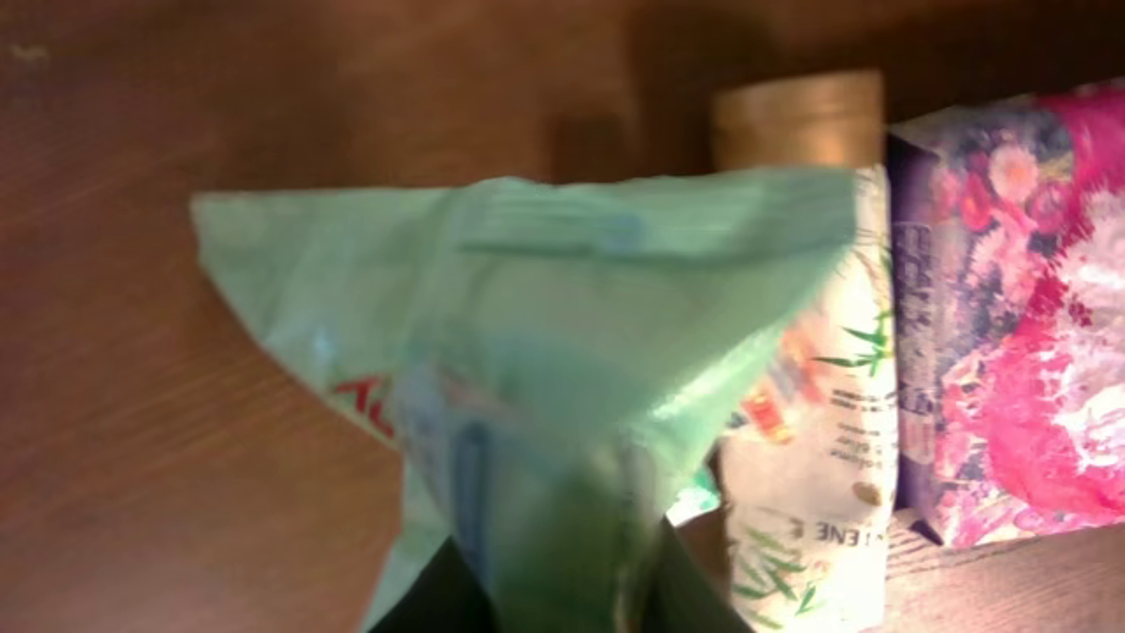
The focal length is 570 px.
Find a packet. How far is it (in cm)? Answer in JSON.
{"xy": [1006, 167], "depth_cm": 15.8}
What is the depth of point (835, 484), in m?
0.19
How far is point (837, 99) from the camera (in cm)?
15.7
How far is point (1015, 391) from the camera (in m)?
0.17
